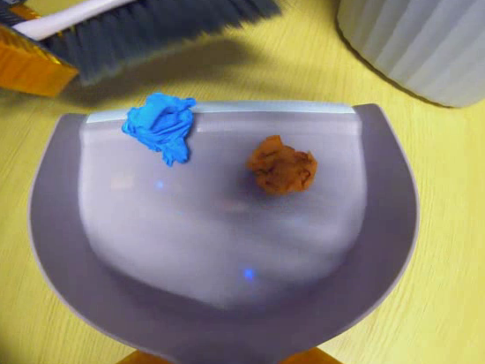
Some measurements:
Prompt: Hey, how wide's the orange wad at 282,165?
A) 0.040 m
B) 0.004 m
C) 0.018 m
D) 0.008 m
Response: A)

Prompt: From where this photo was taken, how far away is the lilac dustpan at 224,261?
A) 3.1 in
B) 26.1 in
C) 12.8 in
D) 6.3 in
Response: D)

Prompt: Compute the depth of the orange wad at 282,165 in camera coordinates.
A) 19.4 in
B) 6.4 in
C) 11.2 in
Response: B)

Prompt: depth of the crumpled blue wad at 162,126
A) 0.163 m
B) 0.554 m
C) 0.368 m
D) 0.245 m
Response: A)

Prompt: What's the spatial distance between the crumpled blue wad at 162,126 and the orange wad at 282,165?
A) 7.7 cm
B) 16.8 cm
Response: A)

